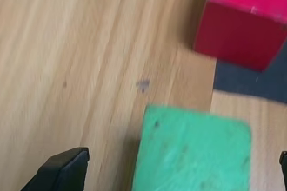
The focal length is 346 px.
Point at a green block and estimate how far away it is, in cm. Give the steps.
Location: (191, 165)
Endpoints: (136, 158), (250, 176)
Size in pixels = sqrt((250 - 136)^2 + (176 - 158)^2) = 115 px
True size: about 4.2 cm
Depth = focal length * true size / size in pixels = 346 * 4.2 / 115 = 12.6 cm
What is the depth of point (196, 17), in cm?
19.4
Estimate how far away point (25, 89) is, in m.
0.169
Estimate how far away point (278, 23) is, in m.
0.153
